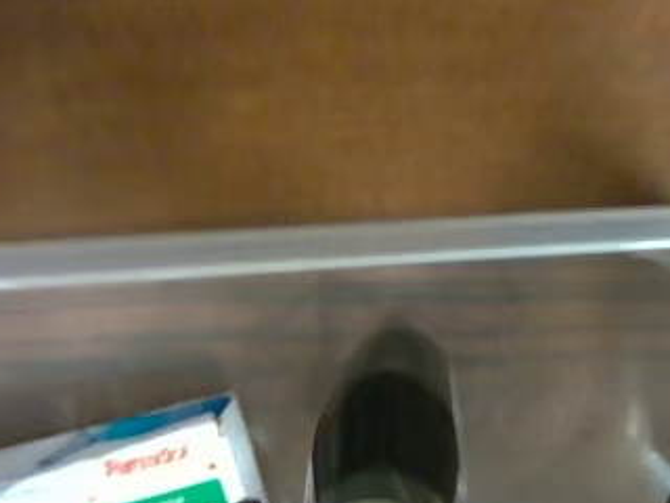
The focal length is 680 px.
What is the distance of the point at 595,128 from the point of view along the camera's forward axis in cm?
19.7

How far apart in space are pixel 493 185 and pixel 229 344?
9.4 cm

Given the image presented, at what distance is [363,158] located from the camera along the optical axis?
20.6 cm

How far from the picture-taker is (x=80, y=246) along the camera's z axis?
8.60 inches

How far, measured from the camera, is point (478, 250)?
0.205 metres

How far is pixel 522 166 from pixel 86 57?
0.129 metres

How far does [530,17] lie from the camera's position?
0.197 meters

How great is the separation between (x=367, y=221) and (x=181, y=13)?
78 millimetres

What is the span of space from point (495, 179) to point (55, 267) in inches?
5.23

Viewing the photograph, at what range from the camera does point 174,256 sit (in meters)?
0.215

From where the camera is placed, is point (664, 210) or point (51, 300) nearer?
point (664, 210)

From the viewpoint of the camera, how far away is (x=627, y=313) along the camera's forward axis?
201mm

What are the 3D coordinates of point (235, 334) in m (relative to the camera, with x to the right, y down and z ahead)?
(-0.029, 0.025, 0.216)

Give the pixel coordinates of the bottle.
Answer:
[390, 441]

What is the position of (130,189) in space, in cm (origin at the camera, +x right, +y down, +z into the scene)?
(-5.8, -1.8, 21.5)

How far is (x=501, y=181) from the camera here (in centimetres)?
20.2
